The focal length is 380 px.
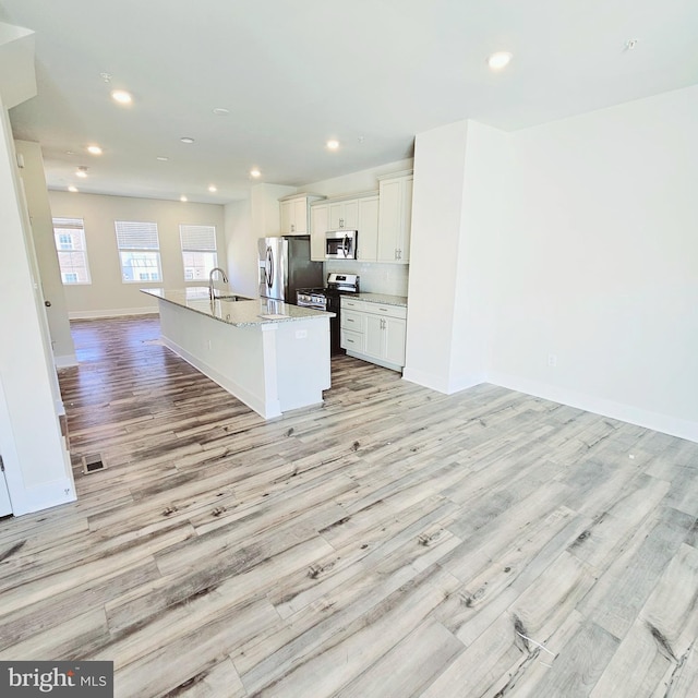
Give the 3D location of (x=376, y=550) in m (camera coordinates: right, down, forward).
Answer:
(0.14, 1.03, 1.94)

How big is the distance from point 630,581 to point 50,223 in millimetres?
6266

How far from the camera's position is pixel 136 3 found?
78.1 inches

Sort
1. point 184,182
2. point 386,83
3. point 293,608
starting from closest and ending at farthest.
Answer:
point 293,608
point 386,83
point 184,182

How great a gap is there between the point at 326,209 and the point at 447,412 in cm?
385

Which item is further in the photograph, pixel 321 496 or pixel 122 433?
pixel 122 433

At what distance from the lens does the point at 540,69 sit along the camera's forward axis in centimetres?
263

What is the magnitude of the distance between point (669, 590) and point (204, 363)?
4548 millimetres

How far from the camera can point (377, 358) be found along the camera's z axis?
5078mm

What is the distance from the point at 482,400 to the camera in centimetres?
395

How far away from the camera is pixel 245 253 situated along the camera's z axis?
9.34 m

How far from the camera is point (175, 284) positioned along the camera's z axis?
31.8 ft

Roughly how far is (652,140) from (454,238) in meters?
1.68

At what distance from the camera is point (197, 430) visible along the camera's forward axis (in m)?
3.26

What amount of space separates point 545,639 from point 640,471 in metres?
1.75

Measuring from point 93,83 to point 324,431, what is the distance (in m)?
3.26

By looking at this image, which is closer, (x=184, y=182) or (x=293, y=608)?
(x=293, y=608)

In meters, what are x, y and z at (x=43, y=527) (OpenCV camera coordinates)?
(-1.69, 0.98, 2.09)

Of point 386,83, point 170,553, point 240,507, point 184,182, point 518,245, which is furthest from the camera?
point 184,182

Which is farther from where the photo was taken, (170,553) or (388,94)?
(388,94)

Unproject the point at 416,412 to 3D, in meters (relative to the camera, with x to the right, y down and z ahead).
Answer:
(0.64, 0.61, 3.63)

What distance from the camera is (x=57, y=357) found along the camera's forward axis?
5020mm

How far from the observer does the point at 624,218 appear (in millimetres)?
3277
